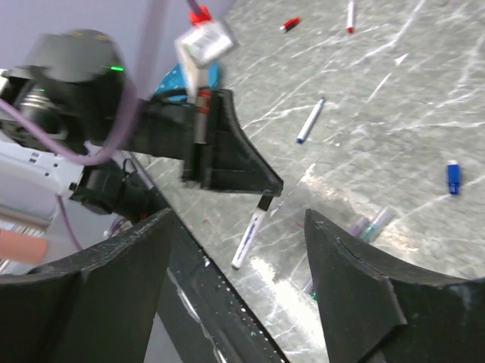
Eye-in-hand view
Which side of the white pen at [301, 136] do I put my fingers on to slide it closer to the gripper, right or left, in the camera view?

Right.

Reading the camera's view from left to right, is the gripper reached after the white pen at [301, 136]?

No.

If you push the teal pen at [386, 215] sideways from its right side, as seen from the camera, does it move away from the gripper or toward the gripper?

Toward the gripper.

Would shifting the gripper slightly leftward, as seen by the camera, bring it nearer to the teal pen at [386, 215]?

No.

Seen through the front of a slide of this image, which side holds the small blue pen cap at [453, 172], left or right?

Right.

